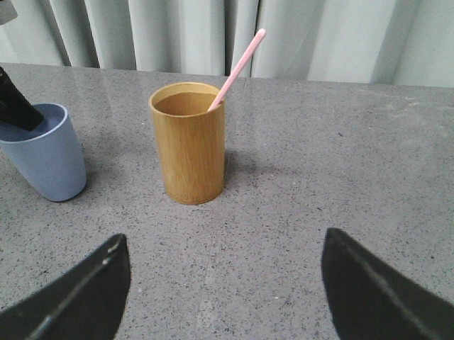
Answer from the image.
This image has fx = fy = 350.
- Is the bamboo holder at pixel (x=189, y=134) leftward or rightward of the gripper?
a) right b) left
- b
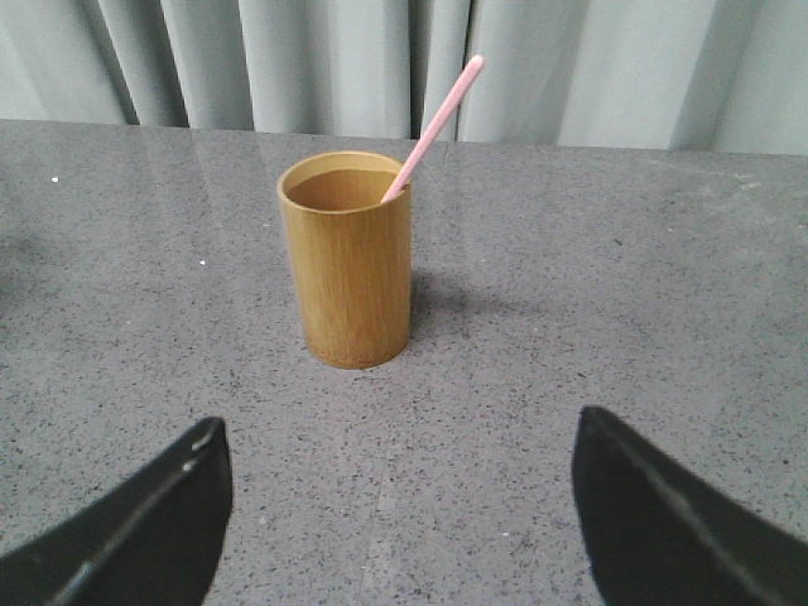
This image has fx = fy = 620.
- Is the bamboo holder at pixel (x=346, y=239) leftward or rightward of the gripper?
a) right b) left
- b
